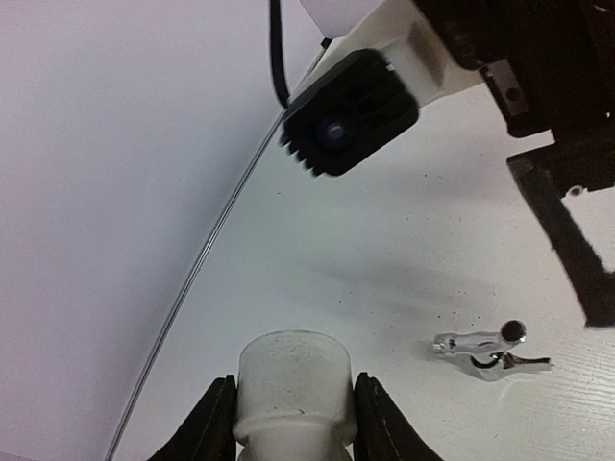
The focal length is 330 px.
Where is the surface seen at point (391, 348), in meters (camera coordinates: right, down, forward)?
(0.091, 0.122, 0.299)

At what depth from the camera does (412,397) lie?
262 mm

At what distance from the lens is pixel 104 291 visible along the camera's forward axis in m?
0.47

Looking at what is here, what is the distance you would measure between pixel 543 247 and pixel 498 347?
0.11 metres

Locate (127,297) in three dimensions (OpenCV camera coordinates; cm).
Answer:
(-29.6, 12.4, 50.0)

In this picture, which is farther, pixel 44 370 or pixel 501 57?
pixel 44 370

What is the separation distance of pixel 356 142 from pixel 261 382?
95 millimetres

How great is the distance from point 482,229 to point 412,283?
9.4 cm

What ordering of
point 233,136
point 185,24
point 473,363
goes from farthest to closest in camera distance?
1. point 233,136
2. point 185,24
3. point 473,363

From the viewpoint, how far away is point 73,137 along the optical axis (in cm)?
40.2

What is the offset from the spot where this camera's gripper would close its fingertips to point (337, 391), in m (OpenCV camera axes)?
(0.011, -0.004, -0.009)

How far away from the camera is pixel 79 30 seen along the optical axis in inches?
14.41

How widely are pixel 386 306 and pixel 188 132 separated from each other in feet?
1.45

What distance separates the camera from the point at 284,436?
0.07 meters

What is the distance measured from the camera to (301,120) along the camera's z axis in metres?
0.12

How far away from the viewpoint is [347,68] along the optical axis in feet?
0.38

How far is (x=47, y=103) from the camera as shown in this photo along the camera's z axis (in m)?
0.36

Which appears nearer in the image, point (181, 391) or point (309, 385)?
point (309, 385)

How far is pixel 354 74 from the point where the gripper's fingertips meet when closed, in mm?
113

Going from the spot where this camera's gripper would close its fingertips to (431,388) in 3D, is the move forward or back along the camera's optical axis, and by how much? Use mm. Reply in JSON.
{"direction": "forward", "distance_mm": 163}

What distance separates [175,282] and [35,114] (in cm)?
37.8

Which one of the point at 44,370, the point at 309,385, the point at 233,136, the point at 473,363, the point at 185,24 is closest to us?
the point at 309,385

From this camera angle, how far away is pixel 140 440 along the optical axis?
16.35 inches

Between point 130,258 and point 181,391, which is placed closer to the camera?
point 181,391

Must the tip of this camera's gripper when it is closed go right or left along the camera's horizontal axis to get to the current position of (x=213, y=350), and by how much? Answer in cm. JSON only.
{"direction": "left", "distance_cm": 12.2}

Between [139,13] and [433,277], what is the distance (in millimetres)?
593

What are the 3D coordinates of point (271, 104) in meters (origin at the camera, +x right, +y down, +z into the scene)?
(-0.060, -0.259, 0.670)
